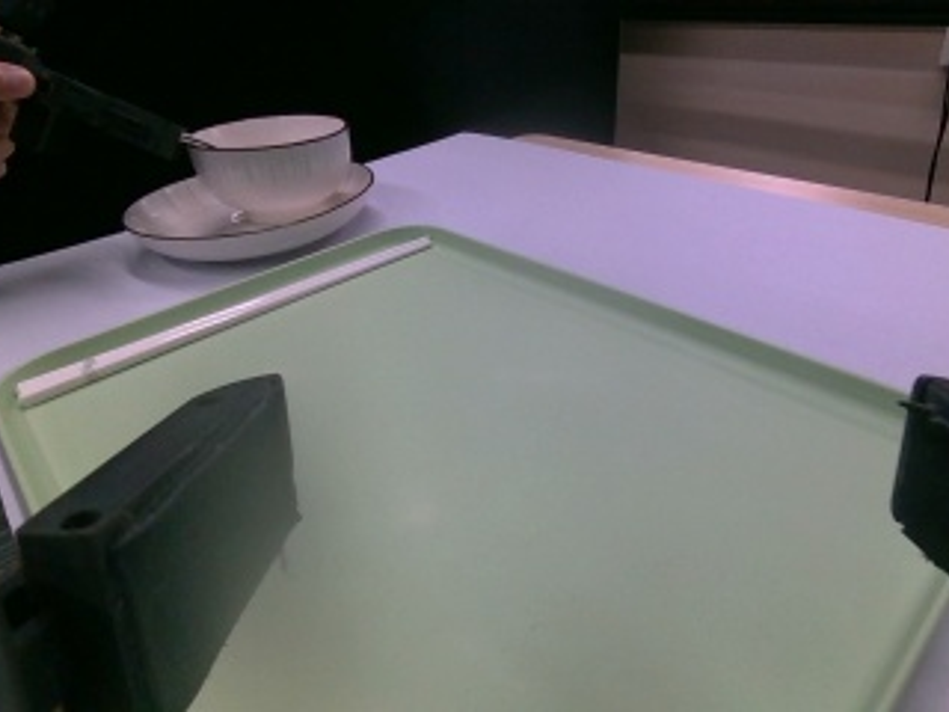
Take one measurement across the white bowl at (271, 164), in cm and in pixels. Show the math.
Real size ≈ 10.1 cm
Opposite edges: (194, 169), (348, 169)
Size in pixels = 348 - 194 = 154 px
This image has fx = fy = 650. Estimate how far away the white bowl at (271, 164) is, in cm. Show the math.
Depth = focal length * real size / size in pixels = 650 * 10.1 / 154 = 42.6 cm
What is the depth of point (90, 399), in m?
0.312
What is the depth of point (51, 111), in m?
0.393
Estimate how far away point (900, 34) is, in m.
1.345
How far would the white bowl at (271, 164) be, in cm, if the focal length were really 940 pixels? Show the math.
Depth = focal length * real size / size in pixels = 940 * 10.1 / 154 = 61.6 cm
